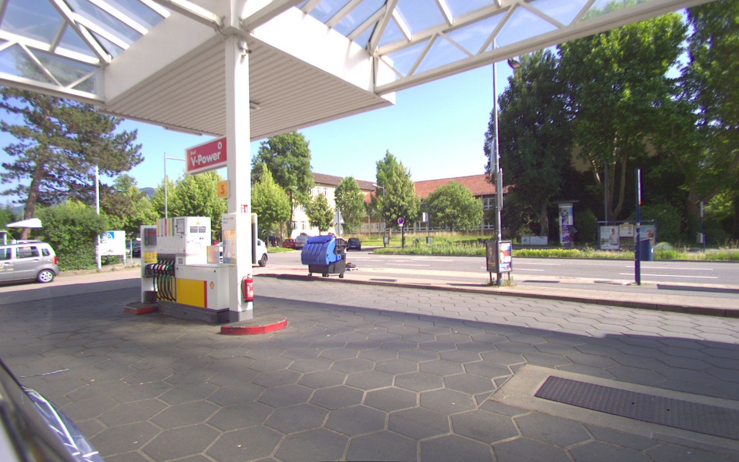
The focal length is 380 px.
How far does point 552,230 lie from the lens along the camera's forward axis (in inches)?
1698

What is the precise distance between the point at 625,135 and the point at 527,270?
23.7 m

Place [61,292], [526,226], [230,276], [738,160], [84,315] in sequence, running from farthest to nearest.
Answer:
[526,226]
[738,160]
[61,292]
[84,315]
[230,276]

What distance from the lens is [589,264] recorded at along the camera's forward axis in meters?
20.4

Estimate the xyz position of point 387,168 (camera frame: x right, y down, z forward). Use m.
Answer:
(3.77, -9.74, 62.23)

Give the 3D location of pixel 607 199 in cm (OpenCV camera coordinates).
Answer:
(2488, -304, 3918)

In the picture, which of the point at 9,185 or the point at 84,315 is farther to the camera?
the point at 9,185

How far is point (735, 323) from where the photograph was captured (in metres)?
6.33

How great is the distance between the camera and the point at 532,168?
36.3 m

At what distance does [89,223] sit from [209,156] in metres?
16.0

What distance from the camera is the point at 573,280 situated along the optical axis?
1354 centimetres

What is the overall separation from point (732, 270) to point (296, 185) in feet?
224

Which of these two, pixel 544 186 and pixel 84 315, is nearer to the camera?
pixel 84 315

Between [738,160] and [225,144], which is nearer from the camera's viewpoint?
[225,144]

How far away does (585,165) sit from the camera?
140ft

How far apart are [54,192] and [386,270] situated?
2610 centimetres

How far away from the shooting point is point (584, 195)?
42.6 m

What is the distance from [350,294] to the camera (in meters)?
10.1

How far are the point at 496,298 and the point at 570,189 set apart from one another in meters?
40.5

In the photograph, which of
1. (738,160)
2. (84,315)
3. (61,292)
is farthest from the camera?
(738,160)

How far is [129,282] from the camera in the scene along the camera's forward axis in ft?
48.8

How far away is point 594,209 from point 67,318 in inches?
1830

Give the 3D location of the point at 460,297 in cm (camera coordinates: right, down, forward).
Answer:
(232, 155, 914)
